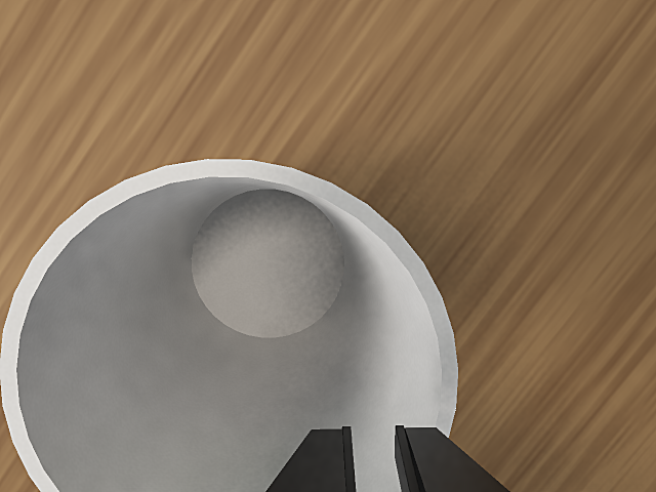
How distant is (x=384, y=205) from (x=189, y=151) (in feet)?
0.224

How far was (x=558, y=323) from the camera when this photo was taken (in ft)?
0.729

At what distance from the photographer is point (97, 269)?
133 mm

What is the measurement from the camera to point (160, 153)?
207 millimetres

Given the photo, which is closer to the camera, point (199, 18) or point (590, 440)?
point (199, 18)

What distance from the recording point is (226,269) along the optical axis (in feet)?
0.691

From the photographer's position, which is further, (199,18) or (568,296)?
(568,296)

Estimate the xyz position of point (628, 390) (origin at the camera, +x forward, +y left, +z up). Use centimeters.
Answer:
(22.8, -11.0, -5.3)

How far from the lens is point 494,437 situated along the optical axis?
0.230 metres

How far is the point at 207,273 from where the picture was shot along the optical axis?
0.211 metres

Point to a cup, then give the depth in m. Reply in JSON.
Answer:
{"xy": [220, 335], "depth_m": 0.206}

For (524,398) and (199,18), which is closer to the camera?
(199,18)

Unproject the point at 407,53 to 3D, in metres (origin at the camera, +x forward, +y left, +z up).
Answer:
(0.203, -0.026, 0.063)

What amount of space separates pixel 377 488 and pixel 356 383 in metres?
0.039

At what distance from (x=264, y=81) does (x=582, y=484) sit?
7.40 inches

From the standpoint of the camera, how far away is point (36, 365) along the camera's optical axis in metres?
0.117

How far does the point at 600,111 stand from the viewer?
0.683ft

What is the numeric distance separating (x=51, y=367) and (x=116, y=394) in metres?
0.025
